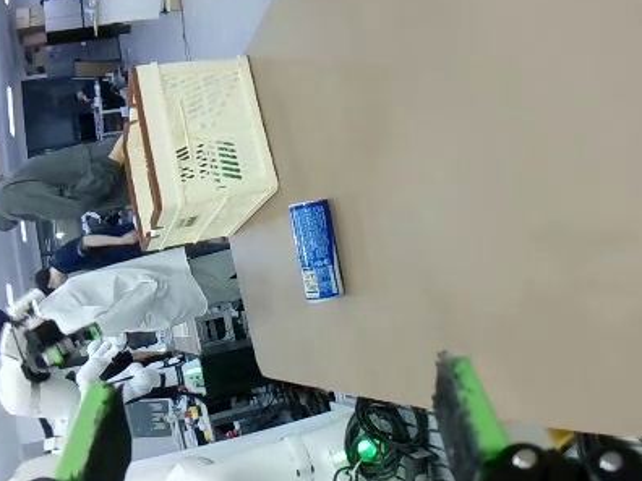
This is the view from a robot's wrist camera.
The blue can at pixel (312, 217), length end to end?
It measures roughly 5.1 inches.

